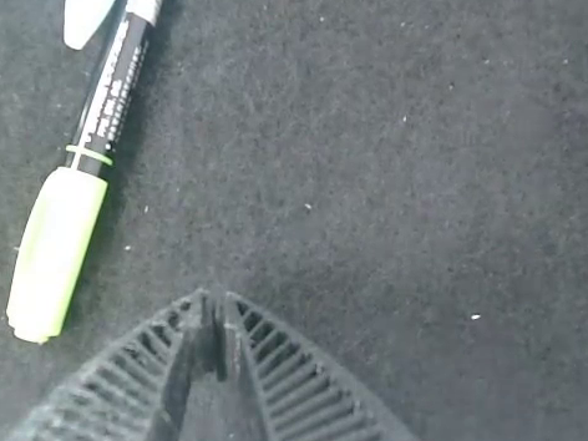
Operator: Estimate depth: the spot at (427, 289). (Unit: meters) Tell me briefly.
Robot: 0.14 metres.
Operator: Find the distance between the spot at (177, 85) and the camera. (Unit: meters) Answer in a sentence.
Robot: It's about 0.14 metres away.
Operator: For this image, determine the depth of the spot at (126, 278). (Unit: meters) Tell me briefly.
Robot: Looks like 0.14 metres.
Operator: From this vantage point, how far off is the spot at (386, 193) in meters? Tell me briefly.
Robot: About 0.14 metres from the camera.
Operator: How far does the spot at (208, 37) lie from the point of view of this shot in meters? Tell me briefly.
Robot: About 0.14 metres from the camera.
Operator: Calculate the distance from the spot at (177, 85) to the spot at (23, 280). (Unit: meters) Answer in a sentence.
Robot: My estimate is 0.06 metres.
